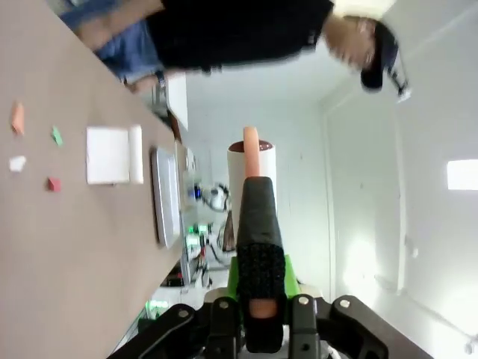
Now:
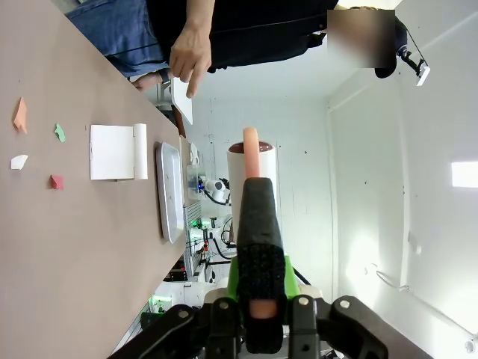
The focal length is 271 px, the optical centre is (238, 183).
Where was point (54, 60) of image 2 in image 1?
[51, 64]
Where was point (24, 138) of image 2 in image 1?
[22, 140]
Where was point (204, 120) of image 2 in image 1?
[200, 126]
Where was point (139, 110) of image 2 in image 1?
[134, 114]
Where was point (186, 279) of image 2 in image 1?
[183, 285]
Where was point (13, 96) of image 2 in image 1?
[12, 99]
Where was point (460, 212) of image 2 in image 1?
[456, 214]
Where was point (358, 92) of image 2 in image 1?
[353, 97]
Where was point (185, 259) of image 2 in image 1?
[182, 266]
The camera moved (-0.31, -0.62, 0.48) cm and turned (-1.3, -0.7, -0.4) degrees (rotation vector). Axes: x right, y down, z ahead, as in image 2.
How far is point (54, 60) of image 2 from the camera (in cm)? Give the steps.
Match in image 1: (51, 64)
Lens distortion: too large to triangulate
Depth by eye ≈ 31.1 cm
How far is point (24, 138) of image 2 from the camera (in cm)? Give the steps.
Match in image 1: (22, 140)
Lens distortion: too large to triangulate
Depth by eye ≈ 26.2 cm
